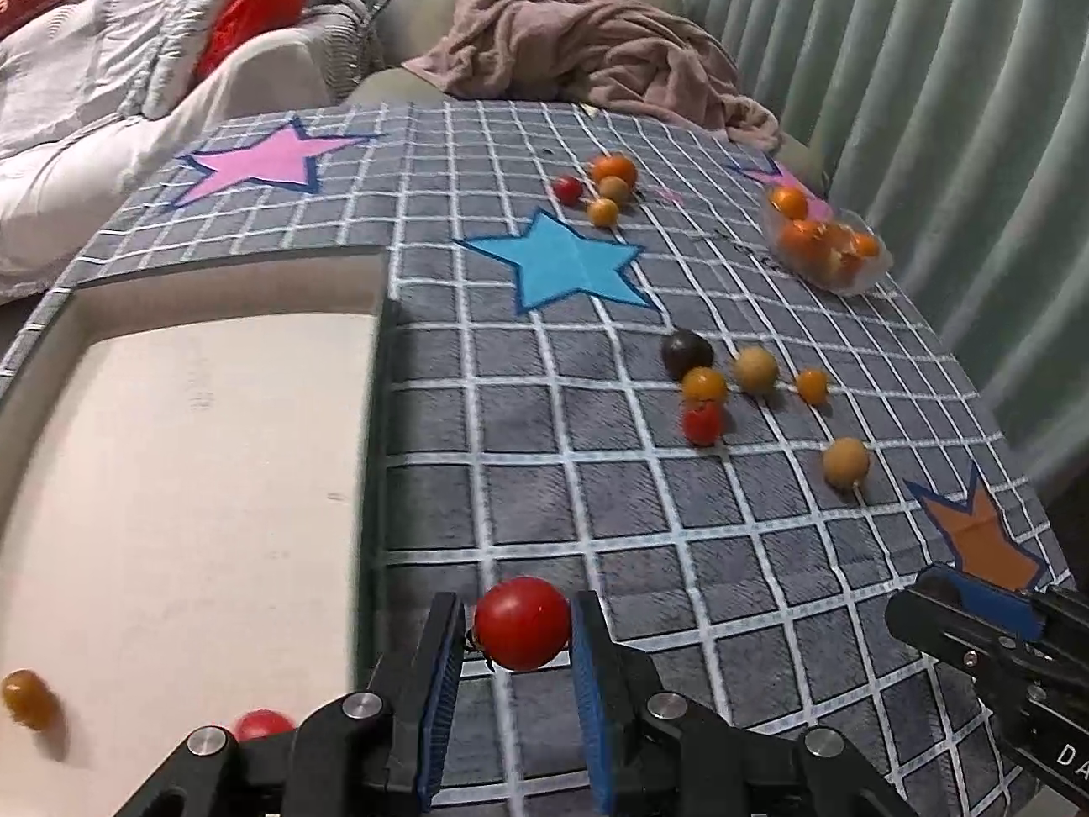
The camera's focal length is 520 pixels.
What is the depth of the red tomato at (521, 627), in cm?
11.9
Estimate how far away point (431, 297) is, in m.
0.274
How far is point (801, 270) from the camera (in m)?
0.348
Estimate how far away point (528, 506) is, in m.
0.205
